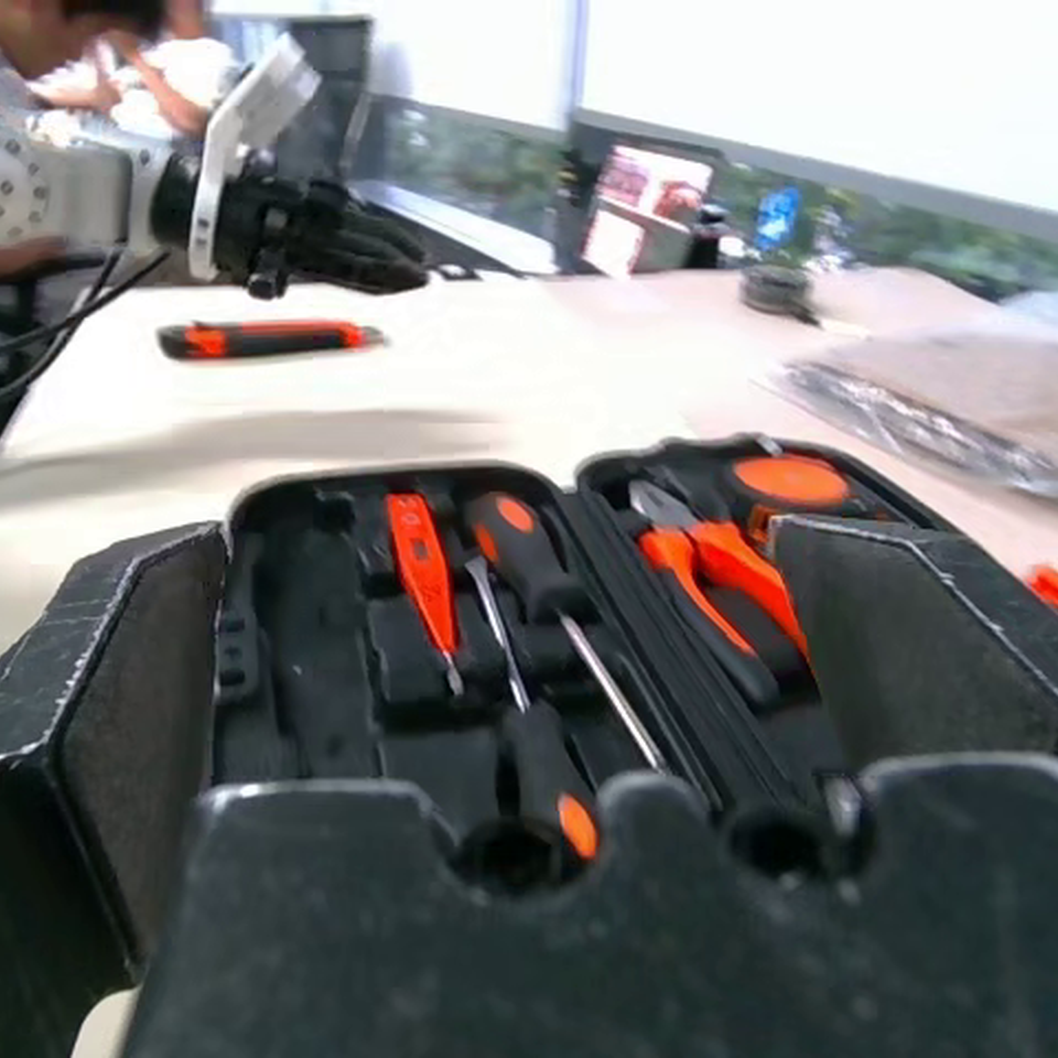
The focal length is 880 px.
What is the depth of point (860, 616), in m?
0.08
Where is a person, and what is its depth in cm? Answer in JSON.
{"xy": [34, 45], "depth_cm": 107.6}
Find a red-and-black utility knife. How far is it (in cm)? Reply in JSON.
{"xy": [265, 336], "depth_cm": 60.4}
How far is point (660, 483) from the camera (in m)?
0.40
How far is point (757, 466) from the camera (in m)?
0.39
